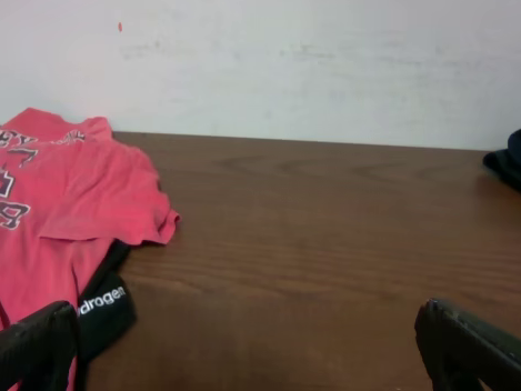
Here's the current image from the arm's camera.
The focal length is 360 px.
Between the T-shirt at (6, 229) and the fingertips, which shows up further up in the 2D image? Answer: In the 2D image, the T-shirt at (6, 229) appears further up.
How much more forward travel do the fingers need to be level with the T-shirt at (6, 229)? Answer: Around 21.5 cm forward.
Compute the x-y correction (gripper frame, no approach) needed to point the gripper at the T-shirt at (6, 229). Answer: The gripper should go 23.0 cm to the left and 10.8 cm down.
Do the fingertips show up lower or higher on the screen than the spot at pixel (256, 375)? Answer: In the picture, the fingertips appear higher than the spot at pixel (256, 375).
